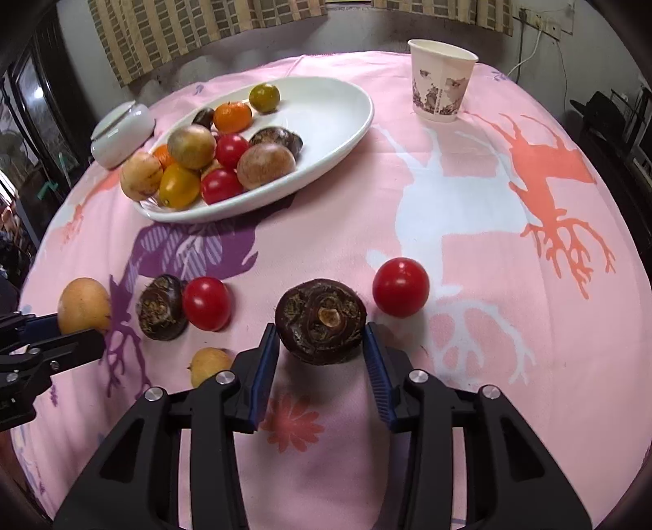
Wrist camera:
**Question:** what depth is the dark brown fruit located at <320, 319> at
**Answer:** 108 millimeters

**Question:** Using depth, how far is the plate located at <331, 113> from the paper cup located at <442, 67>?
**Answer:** 128 millimeters

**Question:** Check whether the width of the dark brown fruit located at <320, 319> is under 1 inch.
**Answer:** no

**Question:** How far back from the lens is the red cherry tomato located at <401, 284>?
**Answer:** 114 millimeters

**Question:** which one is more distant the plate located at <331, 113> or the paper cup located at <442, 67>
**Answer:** the plate

